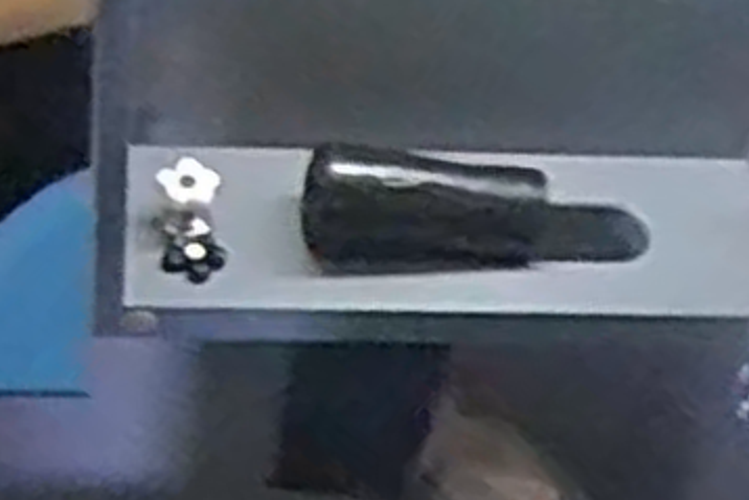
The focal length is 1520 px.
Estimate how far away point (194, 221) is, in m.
0.55
